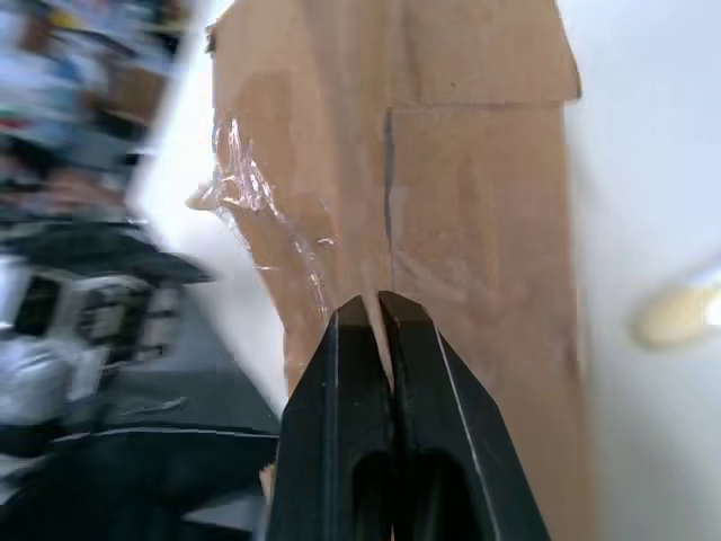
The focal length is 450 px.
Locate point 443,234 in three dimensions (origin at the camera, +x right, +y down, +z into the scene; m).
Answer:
(0.025, -0.010, 0.127)

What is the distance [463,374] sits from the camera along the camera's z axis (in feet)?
0.223

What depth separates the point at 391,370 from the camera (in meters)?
0.068

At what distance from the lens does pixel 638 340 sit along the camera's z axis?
157 mm

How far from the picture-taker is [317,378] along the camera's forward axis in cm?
6.6

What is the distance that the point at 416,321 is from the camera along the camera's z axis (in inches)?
3.02

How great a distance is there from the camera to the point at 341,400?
0.062 metres

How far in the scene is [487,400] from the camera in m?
0.065

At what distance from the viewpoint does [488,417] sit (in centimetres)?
6.2

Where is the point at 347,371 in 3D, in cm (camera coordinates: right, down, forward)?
(-0.1, 1.5, 6.7)

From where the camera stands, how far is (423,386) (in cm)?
6.5

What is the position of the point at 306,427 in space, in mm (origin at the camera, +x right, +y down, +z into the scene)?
(-6, 21, 59)
